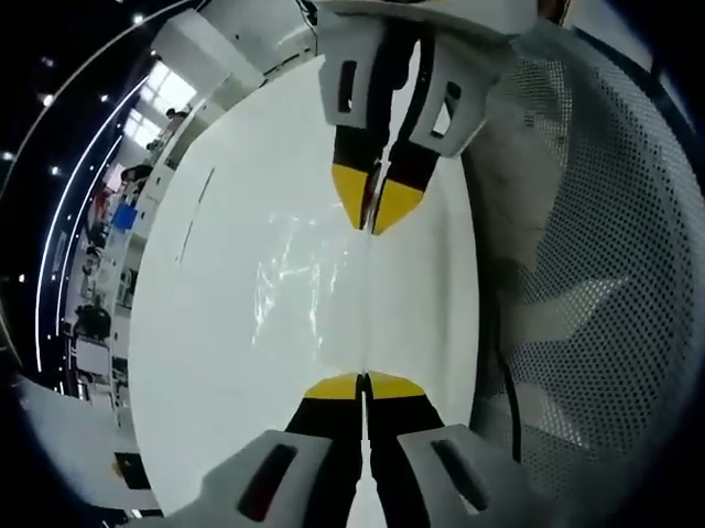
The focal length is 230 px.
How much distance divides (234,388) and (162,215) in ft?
2.81

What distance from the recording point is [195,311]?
1.133 ft

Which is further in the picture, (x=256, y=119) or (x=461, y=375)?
(x=256, y=119)

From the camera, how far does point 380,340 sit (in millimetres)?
201

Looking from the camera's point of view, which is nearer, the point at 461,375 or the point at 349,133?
the point at 349,133

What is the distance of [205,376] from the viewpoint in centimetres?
28.8

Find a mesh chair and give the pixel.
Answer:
(595,275)

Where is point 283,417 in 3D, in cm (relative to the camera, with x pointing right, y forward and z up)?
(-8.4, 21.3, -17.5)

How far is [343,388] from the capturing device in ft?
0.29

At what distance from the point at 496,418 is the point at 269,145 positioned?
1.791 ft

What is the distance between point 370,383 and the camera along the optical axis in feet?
0.31

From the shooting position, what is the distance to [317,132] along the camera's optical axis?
347 mm

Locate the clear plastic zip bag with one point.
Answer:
(295, 288)

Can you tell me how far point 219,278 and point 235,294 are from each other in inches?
2.35

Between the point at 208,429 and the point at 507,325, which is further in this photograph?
the point at 208,429

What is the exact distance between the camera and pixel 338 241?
0.833ft

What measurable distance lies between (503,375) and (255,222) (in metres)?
0.37

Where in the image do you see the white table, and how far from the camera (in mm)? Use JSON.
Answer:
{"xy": [208, 363], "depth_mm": 292}

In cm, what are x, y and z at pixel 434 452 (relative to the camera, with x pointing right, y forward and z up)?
(2.1, 4.5, -5.1)

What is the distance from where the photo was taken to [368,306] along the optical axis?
21.6cm
